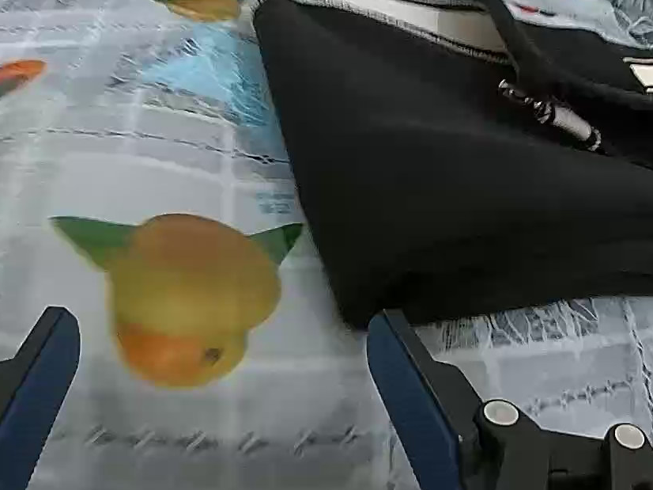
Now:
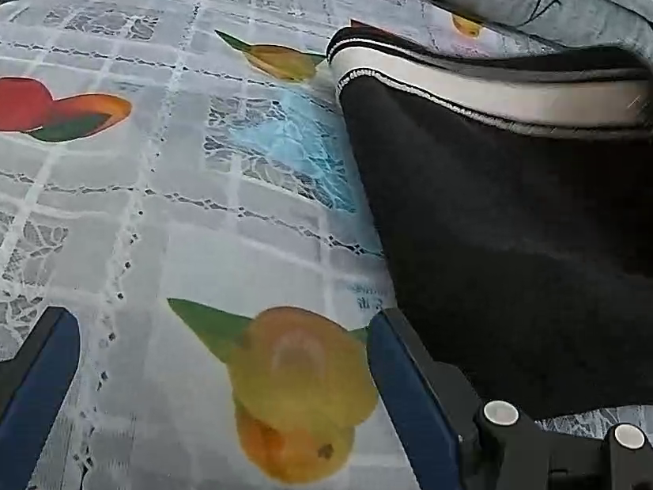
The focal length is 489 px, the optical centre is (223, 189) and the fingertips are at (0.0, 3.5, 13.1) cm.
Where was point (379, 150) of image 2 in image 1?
[288, 63]
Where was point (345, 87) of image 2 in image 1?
[256, 12]
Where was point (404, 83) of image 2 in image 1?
out of view
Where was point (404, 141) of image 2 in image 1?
[316, 52]
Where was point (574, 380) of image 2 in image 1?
[529, 270]
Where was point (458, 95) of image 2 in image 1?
[383, 7]
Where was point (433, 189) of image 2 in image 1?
[349, 94]
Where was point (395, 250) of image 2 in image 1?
[302, 154]
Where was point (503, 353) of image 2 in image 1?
[435, 245]
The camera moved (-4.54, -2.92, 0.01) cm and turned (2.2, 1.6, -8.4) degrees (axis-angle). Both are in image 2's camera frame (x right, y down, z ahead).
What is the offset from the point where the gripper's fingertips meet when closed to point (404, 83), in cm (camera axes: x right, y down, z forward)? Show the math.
Same point in image 1: out of view, so can't triangulate
Depth by eye ≈ 27.4 cm
Right of the camera ≈ 10.9 cm
Down from the camera ≈ -6.4 cm
Offset = (right, down, depth) - fingertips = (10.9, -6.4, 27.4) - (0.0, 3.5, 13.1) = (10.9, -9.9, 14.3) cm
Between the fingers? no
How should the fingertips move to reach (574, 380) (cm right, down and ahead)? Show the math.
Same point in image 1: (529, 270)
Lens distortion: too large to triangulate
Depth by eye ≈ 14.7 cm
Right of the camera ≈ 14.1 cm
Down from the camera ≈ 7.6 cm
Offset = (right, down, depth) - fingertips = (14.1, 7.6, 14.7) - (0.0, 3.5, 13.1) = (14.1, 4.1, 1.6) cm
Between the fingers? no
